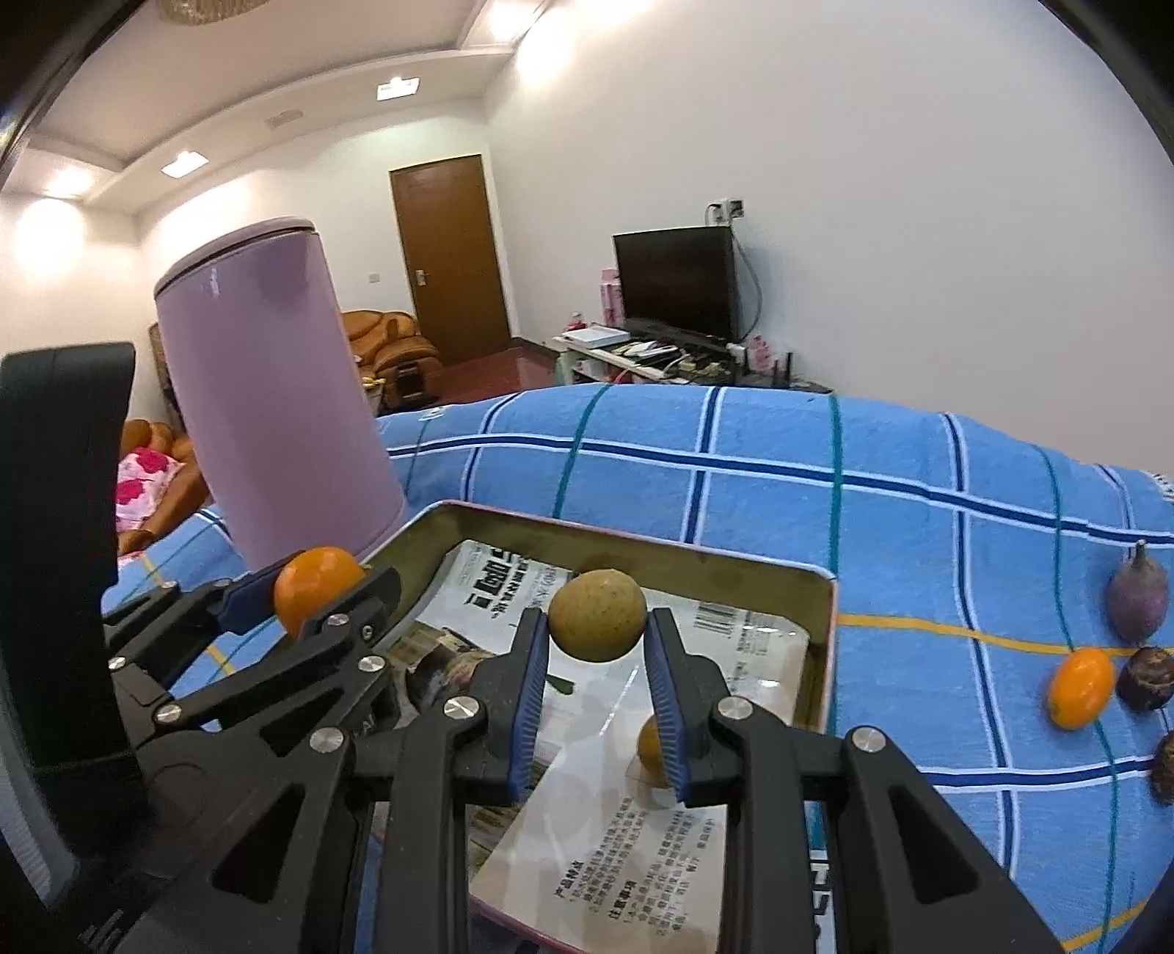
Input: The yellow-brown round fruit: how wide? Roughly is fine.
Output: 3cm
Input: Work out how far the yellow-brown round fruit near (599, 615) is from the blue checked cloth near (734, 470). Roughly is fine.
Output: 16cm
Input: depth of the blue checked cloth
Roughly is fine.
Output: 24cm
